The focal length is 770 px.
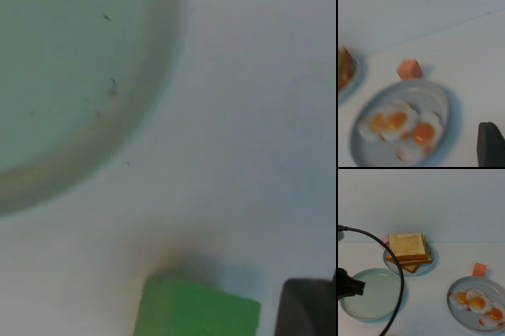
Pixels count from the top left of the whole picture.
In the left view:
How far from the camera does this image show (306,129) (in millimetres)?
356

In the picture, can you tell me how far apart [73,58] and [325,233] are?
0.434 feet

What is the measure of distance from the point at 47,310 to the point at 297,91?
14.9cm

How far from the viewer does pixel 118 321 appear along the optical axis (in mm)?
309

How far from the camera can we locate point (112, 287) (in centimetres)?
31.1

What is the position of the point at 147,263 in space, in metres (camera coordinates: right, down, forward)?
(-0.008, 0.039, 0.318)

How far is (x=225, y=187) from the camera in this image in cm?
33.7

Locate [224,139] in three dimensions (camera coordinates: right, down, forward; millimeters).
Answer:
(24, -12, 341)

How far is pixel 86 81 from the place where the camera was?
312 mm

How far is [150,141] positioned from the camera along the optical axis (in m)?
0.328

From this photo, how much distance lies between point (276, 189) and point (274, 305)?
49mm

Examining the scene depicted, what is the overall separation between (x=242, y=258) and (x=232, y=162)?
4.1cm

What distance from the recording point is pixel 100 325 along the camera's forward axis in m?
0.306

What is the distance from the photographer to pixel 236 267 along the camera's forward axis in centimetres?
33.2
